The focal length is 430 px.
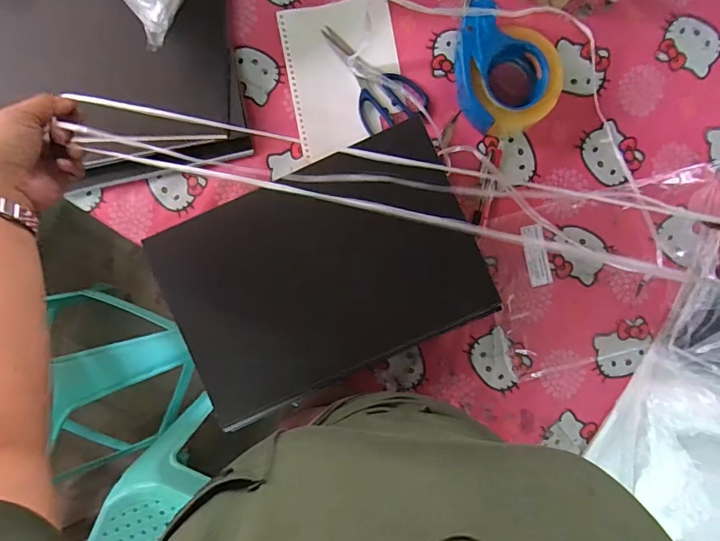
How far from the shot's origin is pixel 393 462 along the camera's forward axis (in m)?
0.235

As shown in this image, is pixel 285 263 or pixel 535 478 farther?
pixel 285 263

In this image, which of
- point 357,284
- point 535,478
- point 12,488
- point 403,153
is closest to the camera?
point 535,478

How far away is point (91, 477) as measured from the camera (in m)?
1.291

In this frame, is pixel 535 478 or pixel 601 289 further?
pixel 601 289

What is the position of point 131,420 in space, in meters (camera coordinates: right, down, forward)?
(-0.707, 0.466, 1.352)

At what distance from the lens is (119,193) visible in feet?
2.008

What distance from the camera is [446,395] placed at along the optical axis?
1.963 feet

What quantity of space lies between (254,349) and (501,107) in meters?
0.458

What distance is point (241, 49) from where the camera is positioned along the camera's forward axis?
61.5 cm

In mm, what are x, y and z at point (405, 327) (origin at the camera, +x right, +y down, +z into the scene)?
(65, 81, 608)

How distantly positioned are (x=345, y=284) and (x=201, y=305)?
19.4 cm

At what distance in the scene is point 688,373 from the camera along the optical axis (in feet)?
1.816

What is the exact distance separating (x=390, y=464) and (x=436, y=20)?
57.9cm

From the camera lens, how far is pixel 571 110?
0.586 meters

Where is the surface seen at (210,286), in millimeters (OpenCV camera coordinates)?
(-195, 22, 576)

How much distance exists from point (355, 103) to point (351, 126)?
31mm

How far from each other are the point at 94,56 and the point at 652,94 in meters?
0.784

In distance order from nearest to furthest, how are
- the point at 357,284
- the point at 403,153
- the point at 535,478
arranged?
the point at 535,478, the point at 403,153, the point at 357,284

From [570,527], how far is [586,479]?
3.6cm

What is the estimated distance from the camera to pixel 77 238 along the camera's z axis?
143.2cm

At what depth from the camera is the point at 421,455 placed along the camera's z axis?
0.244 metres
